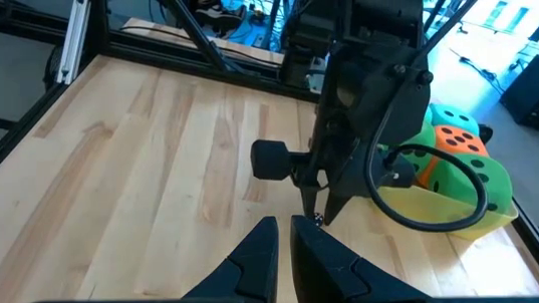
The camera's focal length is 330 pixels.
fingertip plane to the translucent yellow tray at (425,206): 31.7 centimetres.
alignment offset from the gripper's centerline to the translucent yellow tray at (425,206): Right by 22.0 centimetres, down by 13.9 centimetres.
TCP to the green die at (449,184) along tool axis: 31.1 centimetres.
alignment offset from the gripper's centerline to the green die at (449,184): Right by 24.4 centimetres, down by 10.4 centimetres.
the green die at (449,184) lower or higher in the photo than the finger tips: Higher.
